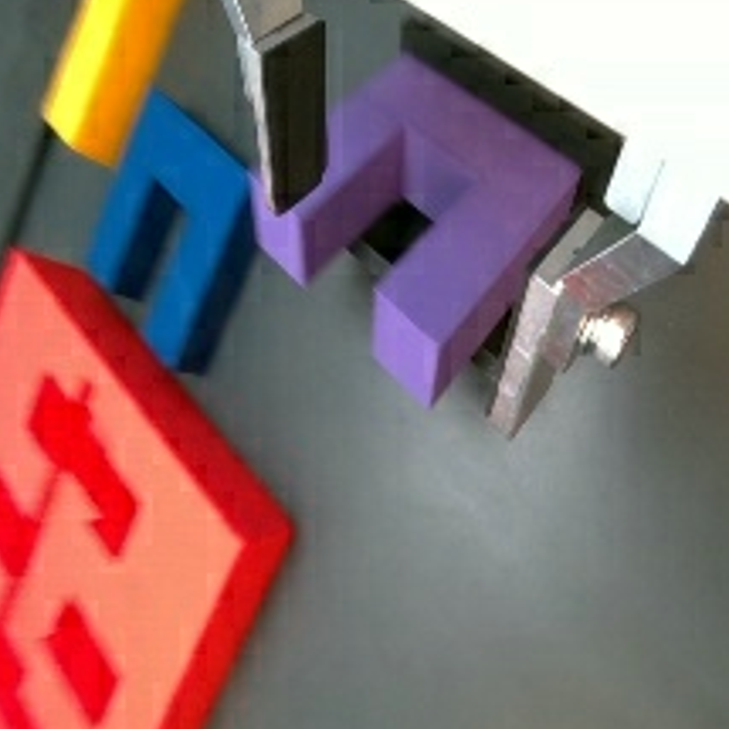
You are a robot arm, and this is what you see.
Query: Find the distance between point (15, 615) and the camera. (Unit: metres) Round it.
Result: approx. 0.34 m
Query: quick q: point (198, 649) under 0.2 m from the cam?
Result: no
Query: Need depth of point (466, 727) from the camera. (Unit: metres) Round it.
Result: approx. 0.26 m
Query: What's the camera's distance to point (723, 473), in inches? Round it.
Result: approx. 9 in
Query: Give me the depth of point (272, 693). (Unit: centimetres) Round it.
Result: approx. 31 cm
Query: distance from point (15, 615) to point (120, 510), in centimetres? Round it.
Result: approx. 10 cm
